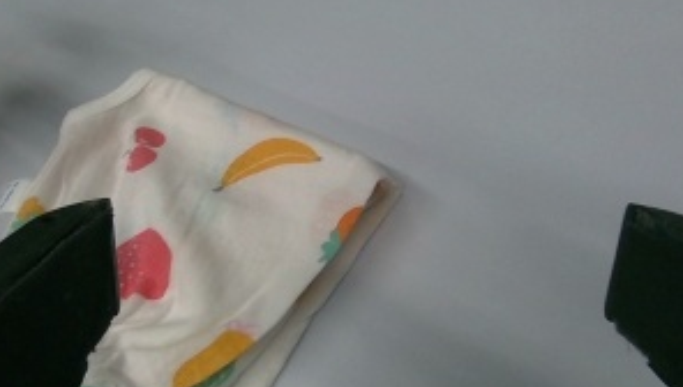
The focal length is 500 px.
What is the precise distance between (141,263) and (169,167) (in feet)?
0.149

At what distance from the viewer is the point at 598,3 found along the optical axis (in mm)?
231

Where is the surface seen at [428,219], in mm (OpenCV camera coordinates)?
(32, 10, 192)

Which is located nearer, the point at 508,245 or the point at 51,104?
the point at 508,245

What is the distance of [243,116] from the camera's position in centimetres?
22.4

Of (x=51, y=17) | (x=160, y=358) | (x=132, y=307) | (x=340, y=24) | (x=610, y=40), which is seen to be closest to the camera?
(x=160, y=358)

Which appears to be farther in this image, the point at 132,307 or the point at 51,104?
the point at 51,104

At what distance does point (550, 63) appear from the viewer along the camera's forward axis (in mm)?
220

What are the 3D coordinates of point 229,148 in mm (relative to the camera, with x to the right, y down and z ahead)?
(-50, -20, 219)

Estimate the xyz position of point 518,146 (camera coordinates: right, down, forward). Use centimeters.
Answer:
(6.9, -1.9, 20.0)

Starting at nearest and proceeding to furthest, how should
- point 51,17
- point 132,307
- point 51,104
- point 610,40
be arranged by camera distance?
point 132,307 < point 610,40 < point 51,104 < point 51,17

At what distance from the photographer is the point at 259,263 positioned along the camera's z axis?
18.6cm

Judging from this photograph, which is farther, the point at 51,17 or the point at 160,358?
the point at 51,17

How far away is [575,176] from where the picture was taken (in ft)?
0.614

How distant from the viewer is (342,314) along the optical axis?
0.180m

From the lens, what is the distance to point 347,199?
183 millimetres

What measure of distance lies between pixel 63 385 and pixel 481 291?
0.439ft

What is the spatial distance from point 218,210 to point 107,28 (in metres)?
0.221

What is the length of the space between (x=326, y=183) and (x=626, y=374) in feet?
0.366

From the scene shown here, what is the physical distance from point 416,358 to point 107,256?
4.47 inches

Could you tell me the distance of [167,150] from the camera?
8.74 inches

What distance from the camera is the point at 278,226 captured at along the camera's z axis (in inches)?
7.57

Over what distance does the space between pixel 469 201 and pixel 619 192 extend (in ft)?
0.165
